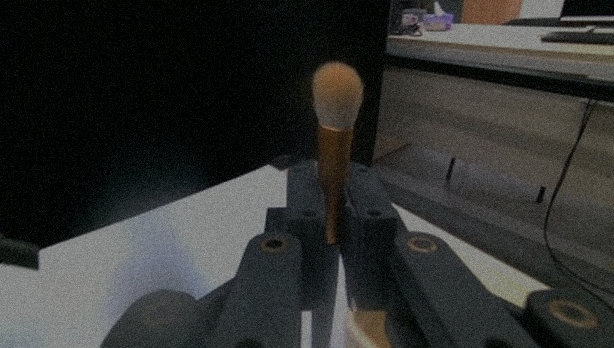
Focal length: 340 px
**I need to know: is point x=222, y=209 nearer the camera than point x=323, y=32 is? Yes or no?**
Yes

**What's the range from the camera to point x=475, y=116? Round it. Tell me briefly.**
Approximately 55 in.

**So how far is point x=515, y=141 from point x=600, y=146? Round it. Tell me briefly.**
About 10 in.

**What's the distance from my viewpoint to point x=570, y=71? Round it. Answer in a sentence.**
I'd estimate 42 in.

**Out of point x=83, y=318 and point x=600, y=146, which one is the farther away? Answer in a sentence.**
That would be point x=600, y=146.

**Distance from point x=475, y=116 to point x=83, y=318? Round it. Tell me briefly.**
approx 57 in

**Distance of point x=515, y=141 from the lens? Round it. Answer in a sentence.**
Its depth is about 52 in.

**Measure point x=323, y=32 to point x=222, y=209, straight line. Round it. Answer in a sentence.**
It's about 42 in.

